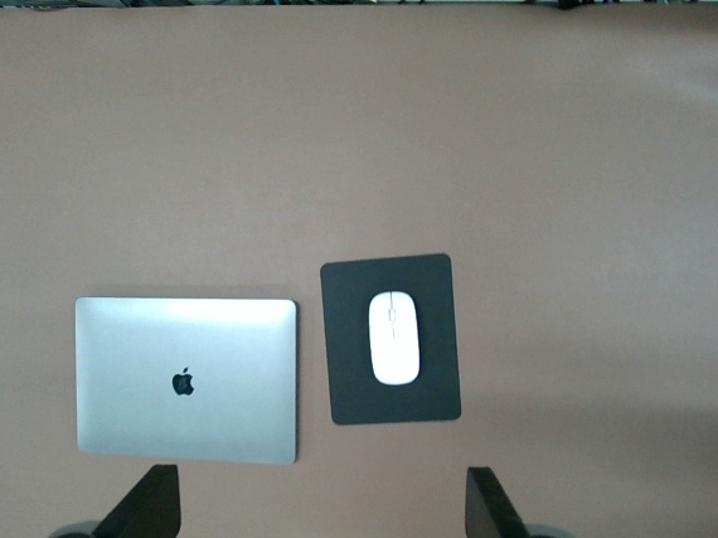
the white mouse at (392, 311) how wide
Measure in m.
0.058 m
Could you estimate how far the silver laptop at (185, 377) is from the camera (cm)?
64.2 cm
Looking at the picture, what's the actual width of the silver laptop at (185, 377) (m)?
0.211 m
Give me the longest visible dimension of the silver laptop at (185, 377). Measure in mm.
303 mm
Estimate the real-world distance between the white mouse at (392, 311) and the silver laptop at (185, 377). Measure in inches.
11.2 in
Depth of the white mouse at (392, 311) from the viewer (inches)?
23.5 in
